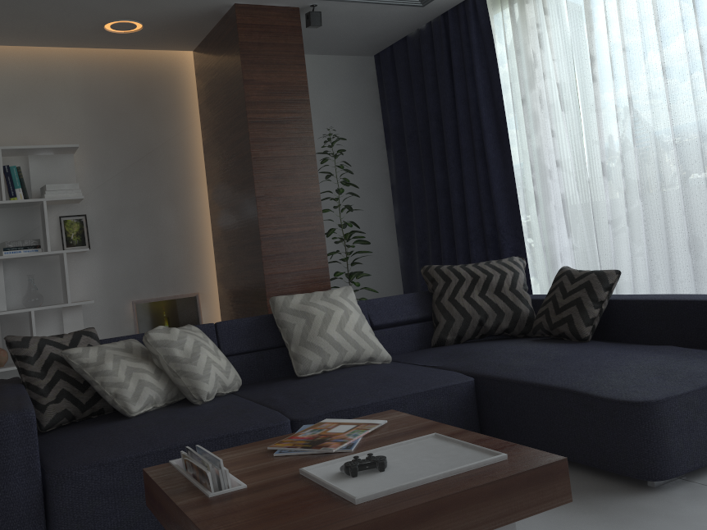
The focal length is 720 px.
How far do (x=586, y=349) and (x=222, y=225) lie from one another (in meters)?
2.97

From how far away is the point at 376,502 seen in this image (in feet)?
5.08

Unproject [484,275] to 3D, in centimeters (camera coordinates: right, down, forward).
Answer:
(71, 5, 395)

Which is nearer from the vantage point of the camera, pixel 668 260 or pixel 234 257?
pixel 668 260

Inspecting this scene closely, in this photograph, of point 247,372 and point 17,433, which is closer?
point 17,433

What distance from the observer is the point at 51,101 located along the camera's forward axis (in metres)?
5.16

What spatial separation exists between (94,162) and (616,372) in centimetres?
403

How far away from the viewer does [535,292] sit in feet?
16.1

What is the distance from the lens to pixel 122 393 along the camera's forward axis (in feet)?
9.41

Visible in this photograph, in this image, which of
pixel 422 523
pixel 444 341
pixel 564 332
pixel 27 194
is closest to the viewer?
pixel 422 523

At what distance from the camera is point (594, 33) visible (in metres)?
4.11

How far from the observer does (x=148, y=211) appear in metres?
5.45

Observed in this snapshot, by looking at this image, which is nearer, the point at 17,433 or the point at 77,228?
the point at 17,433

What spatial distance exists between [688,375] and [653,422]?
34 centimetres

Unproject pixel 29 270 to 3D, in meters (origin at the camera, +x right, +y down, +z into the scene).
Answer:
(-2.25, 0.03, 5.06)

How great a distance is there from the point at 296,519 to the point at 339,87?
16.4 ft

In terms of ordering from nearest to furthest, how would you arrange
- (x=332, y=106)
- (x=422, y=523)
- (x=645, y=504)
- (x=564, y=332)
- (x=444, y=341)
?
1. (x=422, y=523)
2. (x=645, y=504)
3. (x=564, y=332)
4. (x=444, y=341)
5. (x=332, y=106)

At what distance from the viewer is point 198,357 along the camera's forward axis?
3.09m

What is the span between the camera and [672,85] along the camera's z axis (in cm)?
372

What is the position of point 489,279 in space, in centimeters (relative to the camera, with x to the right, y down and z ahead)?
(73, 8, 392)

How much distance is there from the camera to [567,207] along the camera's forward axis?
450cm

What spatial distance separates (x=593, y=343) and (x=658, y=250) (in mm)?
979

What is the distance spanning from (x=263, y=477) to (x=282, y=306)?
68.8 inches
